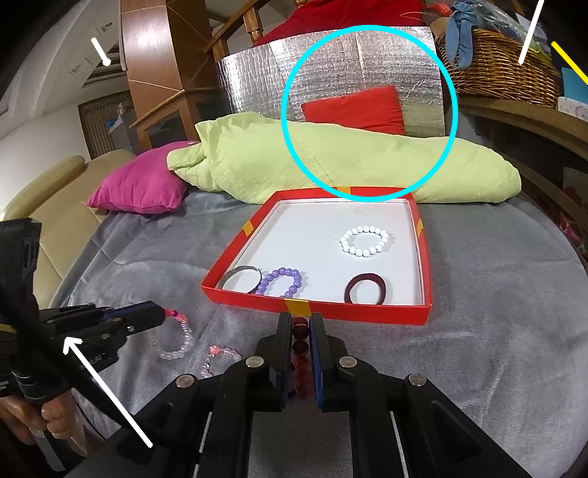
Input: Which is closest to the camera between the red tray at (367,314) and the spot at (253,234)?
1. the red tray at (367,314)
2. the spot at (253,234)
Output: 1
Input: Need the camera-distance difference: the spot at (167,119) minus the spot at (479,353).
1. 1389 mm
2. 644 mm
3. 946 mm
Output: 2
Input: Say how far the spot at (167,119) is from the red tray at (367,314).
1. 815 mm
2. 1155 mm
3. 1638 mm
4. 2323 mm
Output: 2
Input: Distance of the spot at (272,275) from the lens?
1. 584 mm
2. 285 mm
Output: 2
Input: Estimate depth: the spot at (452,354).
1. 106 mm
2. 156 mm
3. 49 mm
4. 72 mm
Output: 2
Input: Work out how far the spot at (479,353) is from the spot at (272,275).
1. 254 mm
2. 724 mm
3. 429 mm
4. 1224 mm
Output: 1
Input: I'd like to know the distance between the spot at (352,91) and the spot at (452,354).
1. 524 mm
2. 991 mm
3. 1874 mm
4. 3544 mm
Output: 2
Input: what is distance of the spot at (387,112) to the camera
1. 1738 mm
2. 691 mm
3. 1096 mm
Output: 2
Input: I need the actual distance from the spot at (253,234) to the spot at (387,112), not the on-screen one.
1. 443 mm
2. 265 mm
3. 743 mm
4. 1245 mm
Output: 3
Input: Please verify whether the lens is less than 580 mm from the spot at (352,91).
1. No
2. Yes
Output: 1
